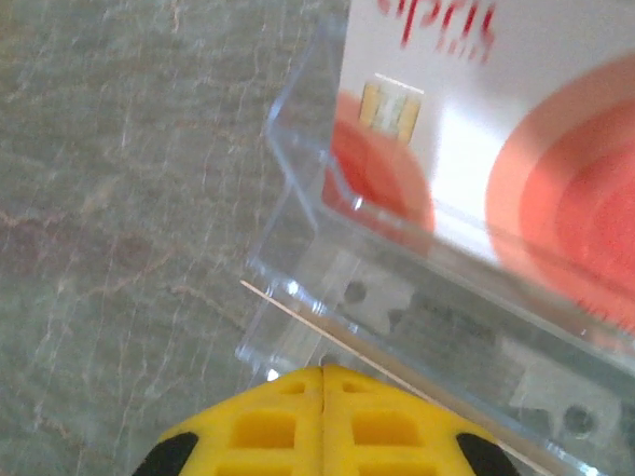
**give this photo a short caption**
A yellow gripper reaches toward a clear plastic holder on a grey-green stone surface.

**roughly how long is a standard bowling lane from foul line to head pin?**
about 18 metres (60 feet)

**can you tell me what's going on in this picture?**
A yellow gripper is up close to a clear plastic holder with a red and white printed item in it, all over a mottled grey-green surface.

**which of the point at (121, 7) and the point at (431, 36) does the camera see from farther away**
The point at (121, 7)

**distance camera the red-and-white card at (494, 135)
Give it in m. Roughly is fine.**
0.06 meters

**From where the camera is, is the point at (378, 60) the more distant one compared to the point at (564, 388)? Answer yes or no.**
No

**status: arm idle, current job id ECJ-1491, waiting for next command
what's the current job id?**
ECJ-1491

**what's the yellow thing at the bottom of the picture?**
the gripper's fingers

